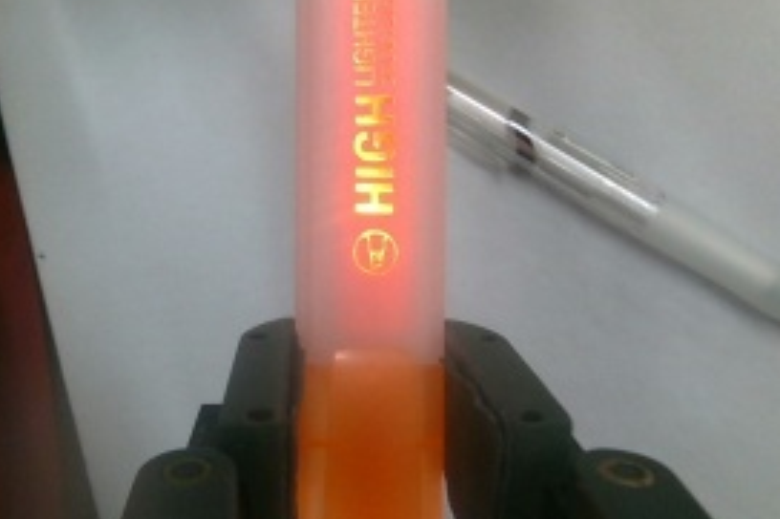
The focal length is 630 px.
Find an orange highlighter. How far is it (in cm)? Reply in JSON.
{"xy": [368, 41], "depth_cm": 8.0}
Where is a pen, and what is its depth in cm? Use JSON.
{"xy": [615, 196], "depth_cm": 15.5}
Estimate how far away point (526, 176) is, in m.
0.164
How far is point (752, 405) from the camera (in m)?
0.147
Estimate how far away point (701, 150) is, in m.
0.157
